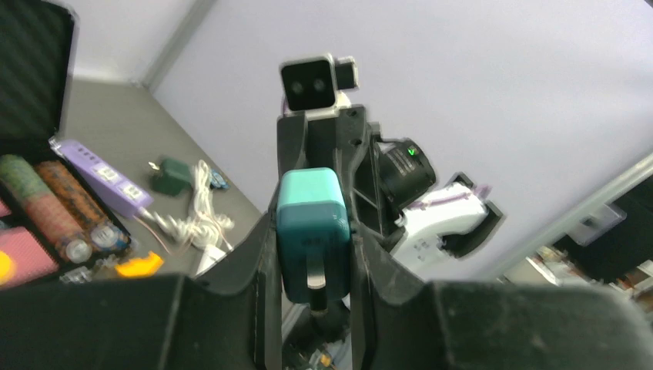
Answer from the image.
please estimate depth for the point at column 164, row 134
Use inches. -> 32 inches
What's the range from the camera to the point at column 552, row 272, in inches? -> 40 inches
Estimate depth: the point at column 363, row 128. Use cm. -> 22 centimetres
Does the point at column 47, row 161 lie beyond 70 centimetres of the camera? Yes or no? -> no
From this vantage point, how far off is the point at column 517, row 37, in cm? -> 72 centimetres
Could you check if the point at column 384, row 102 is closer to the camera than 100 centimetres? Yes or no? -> yes
